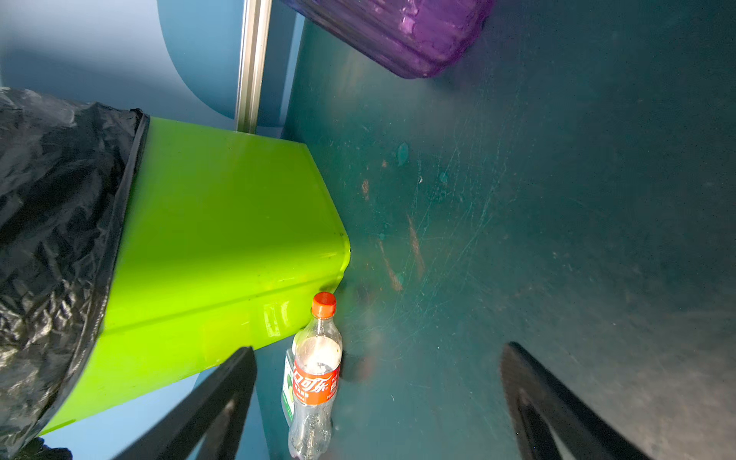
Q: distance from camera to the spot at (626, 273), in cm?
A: about 12.7 cm
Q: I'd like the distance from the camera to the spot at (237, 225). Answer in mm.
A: about 271 mm
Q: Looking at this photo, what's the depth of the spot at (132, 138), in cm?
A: about 27.4 cm
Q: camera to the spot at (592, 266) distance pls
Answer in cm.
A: about 13.8 cm
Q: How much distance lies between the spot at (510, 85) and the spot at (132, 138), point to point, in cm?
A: about 36.0 cm
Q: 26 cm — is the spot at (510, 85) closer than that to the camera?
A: yep
